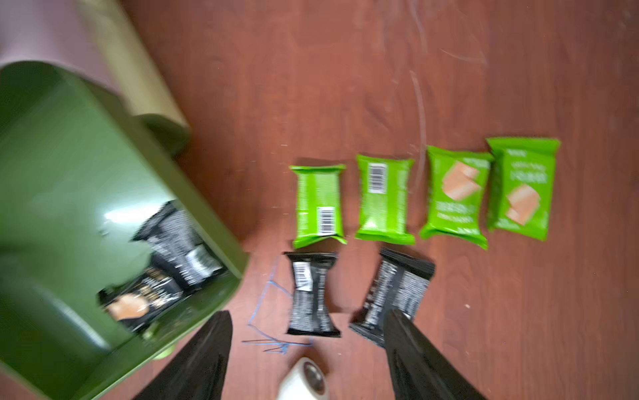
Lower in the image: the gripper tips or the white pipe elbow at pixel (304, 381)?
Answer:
The white pipe elbow at pixel (304, 381) is lower in the image.
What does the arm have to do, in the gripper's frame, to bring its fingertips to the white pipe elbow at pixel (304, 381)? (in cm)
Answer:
Left 1 centimeter, down 14 centimeters, forward 5 centimeters.
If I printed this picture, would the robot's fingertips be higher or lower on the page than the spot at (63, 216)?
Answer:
The robot's fingertips are lower in the picture.
